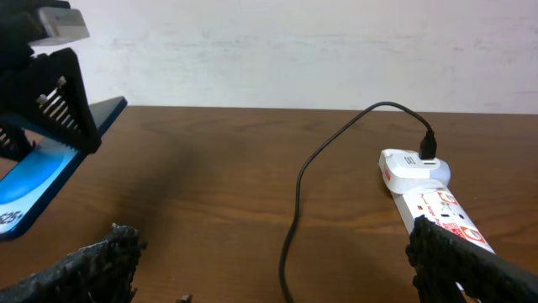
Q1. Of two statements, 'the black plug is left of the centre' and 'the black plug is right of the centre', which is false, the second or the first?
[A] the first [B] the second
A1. A

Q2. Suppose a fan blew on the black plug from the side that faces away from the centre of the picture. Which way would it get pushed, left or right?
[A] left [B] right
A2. A

